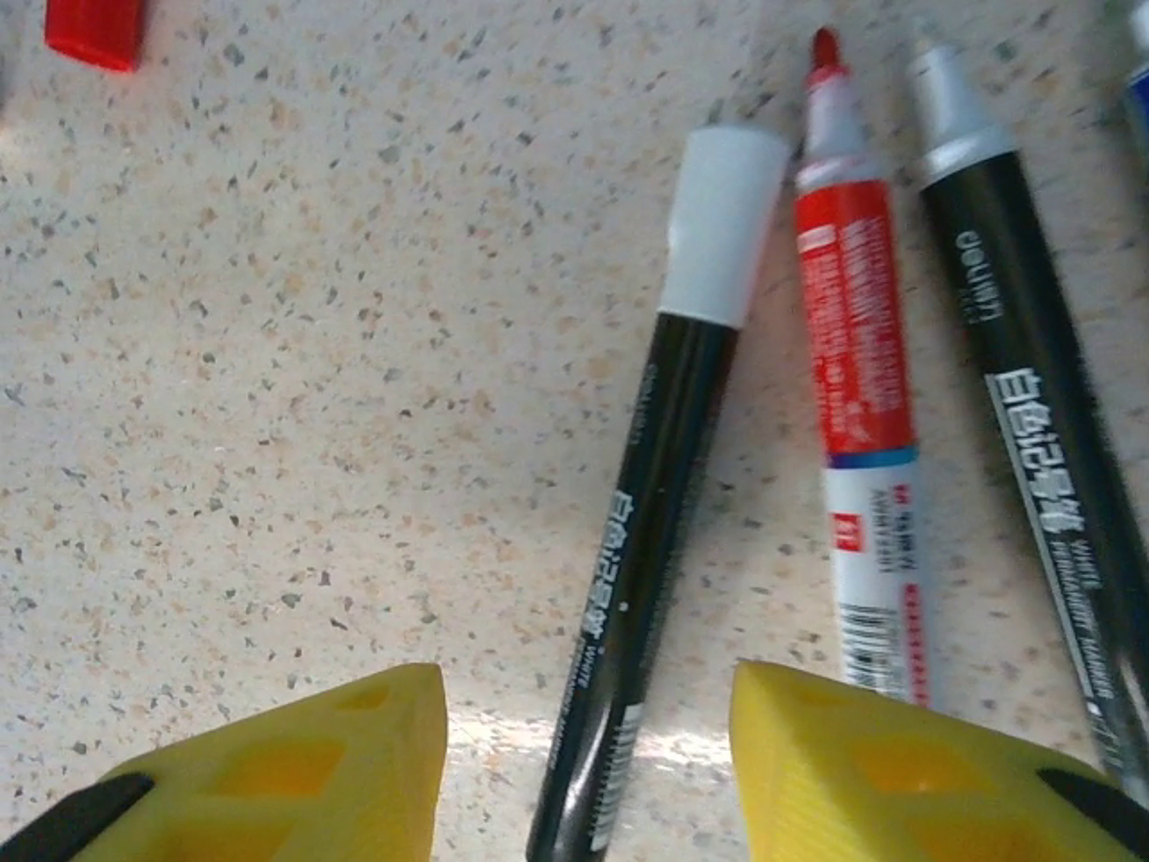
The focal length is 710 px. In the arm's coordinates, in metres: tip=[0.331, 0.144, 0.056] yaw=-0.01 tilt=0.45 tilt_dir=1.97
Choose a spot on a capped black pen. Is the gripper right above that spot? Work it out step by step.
Capped black pen: at (656, 539)
Spot straight below the gripper: (620, 625)
Error right in the image ≈ 0.007 m
Error up in the image ≈ 0.016 m
Image right, in the arm's axes = (cos(yaw), sin(yaw)) = (cos(-0.01), sin(-0.01)) = (1.000, -0.010)
Image up, in the arm's axes = (-sin(yaw), cos(yaw)) = (0.010, 1.000)
Move = error right · image right + error up · image up = 0.007 · (1.000, -0.010) + 0.016 · (0.010, 1.000) = (0.007, 0.016) m
New position = tip + move = (0.331, 0.144) + (0.007, 0.016) = (0.338, 0.160) m
Length of the move = √(0.007² + 0.016²) = 0.017 m
Lined up (within 0.02 m)? 0.017 < 0.02, so yes
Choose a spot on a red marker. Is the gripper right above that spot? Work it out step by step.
Red marker: at (859, 387)
Spot straight below the gripper: (620, 625)
Error right in the image ≈ 0.040 m
Error up in the image ≈ 0.041 m
Image right, in the arm's axes = (cos(yaw), sin(yaw)) = (cos(-0.01), sin(-0.01)) = (1.000, -0.010)
Image up, in the arm's axes = (-sin(yaw), cos(yaw)) = (0.010, 1.000)
Move = error right · image right + error up · image up = 0.040 · (1.000, -0.010) + 0.041 · (0.010, 1.000) = (0.040, 0.041) m
New position = tip + move = (0.331, 0.144) + (0.040, 0.041) = (0.371, 0.185) m
Length of the move = √(0.040² + 0.041²) = 0.057 m
Lined up (within 0.02 m)? 0.057 ≥ 0.02, so no
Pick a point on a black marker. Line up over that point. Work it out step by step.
Black marker: at (1033, 378)
Spot straight below the gripper: (620, 625)
Error right in the image ≈ 0.065 m
Error up in the image ≈ 0.043 m
Image right, in the arm's axes = (cos(yaw), sin(yaw)) = (cos(-0.01), sin(-0.01)) = (1.000, -0.010)
Image up, in the arm's axes = (-sin(yaw), cos(yaw)) = (0.010, 1.000)
Move = error right · image right + error up · image up = 0.065 · (1.000, -0.010) + 0.043 · (0.010, 1.000) = (0.065, 0.042) m
New position = tip + move = (0.331, 0.144) + (0.065, 0.042) = (0.396, 0.186) m
Length of the move = √(0.065² + 0.042²) = 0.077 m
Already lined up (within 0.02 m)? 0.077 ≥ 0.02, so no
